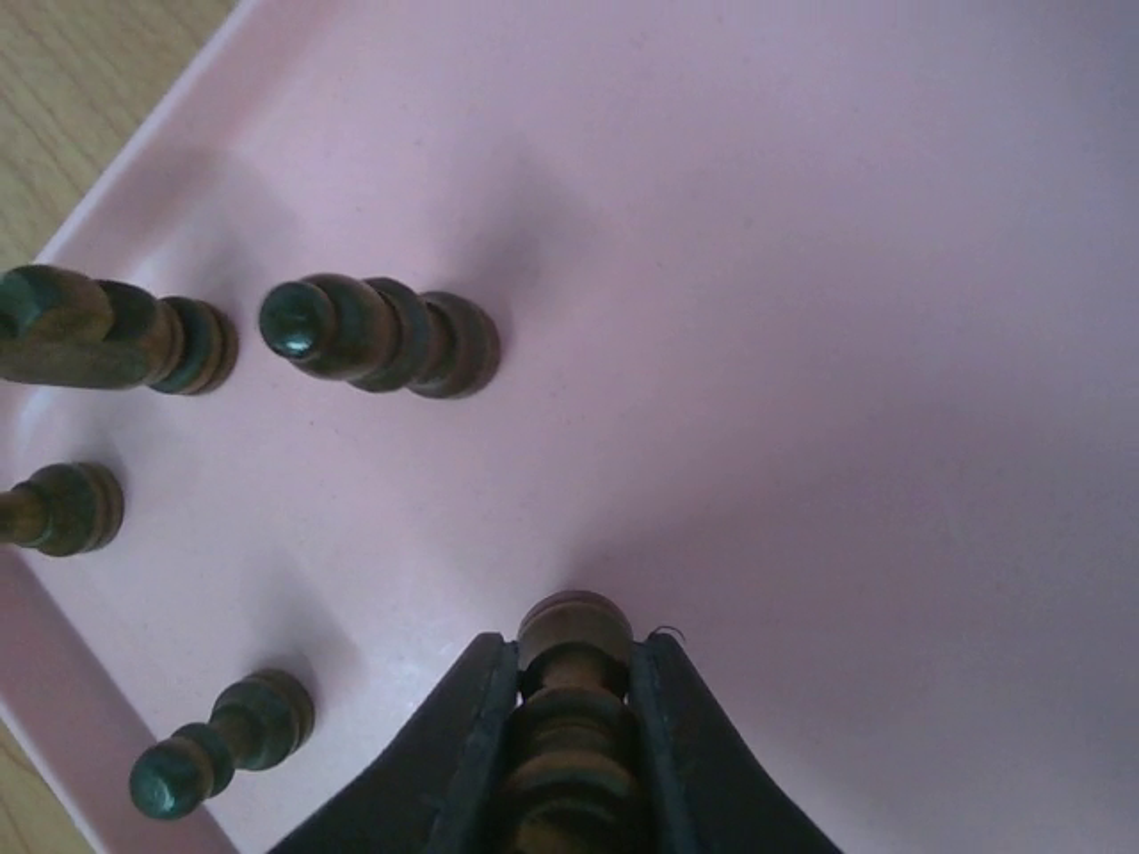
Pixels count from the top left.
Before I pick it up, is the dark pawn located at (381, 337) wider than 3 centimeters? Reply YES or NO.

NO

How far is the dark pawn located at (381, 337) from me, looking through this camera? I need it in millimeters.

79 millimeters

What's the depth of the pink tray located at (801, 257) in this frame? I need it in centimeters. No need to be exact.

10 centimeters

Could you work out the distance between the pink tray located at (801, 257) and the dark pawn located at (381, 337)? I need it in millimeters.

61 millimeters

